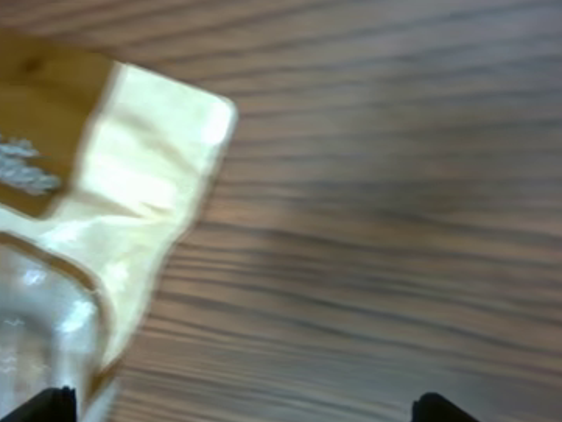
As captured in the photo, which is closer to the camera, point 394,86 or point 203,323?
point 394,86

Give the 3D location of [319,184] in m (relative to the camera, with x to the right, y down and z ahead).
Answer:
(0.013, -0.009, 0.174)

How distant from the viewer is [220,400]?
196 mm

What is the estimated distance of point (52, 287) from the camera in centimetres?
19.7

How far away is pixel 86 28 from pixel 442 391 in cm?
18.4

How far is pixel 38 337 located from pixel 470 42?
7.72 inches

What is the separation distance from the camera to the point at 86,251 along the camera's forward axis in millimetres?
191

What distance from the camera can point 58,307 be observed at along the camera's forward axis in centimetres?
19.9

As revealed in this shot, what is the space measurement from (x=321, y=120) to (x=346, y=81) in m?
0.01

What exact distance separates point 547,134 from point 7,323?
0.21 m

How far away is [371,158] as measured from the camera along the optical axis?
16.9 cm

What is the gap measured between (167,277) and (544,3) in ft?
0.50

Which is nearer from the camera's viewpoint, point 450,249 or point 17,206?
point 450,249

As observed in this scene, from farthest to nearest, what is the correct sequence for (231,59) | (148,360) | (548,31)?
1. (148,360)
2. (231,59)
3. (548,31)

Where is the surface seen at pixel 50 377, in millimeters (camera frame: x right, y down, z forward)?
(-99, 72, 208)

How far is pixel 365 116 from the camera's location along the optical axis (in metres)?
0.17

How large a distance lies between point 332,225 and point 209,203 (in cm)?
4.6

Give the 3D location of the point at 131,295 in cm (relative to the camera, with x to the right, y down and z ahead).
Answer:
(-6.0, 3.4, 19.7)

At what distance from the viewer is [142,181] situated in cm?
18.2

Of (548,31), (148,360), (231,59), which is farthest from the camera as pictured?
(148,360)

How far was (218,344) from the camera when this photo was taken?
7.60 inches

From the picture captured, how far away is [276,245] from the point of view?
0.594ft
